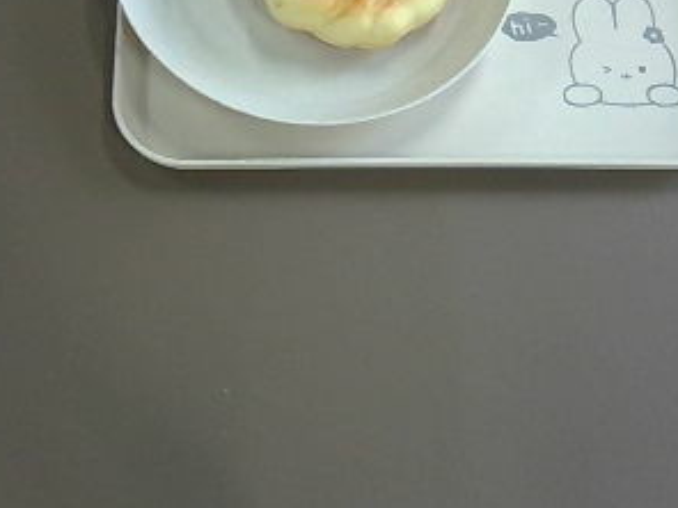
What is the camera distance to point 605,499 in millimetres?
471

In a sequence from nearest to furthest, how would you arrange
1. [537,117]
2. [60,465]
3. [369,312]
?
[60,465], [369,312], [537,117]

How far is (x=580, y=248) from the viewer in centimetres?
50.3

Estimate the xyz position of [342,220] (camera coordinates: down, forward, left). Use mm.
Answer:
(-16, 496, -2)

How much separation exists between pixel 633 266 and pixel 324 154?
15.3cm

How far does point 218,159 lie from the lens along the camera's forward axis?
496 millimetres

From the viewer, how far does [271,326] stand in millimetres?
479

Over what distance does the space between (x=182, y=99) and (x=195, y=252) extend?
2.99 inches

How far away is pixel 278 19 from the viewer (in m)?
0.50

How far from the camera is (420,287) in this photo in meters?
0.49

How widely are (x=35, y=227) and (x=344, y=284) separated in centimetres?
14.4

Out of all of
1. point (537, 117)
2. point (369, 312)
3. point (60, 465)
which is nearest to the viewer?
point (60, 465)

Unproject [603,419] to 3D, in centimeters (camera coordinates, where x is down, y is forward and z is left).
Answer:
(7.3, 48.1, -11.7)

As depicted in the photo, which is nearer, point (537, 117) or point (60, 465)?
point (60, 465)

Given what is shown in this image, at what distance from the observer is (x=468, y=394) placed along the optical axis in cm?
47.9

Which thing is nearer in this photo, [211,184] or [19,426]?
[19,426]

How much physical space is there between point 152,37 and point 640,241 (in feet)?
0.81

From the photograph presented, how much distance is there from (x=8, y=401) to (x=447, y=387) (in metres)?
0.19

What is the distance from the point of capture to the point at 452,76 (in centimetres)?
49.1

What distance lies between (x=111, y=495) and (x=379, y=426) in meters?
0.12

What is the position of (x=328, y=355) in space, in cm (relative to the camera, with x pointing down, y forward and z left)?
(4.5, 47.8, 0.5)

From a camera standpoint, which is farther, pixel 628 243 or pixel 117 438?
pixel 628 243

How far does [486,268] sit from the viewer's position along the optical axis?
49.6 cm
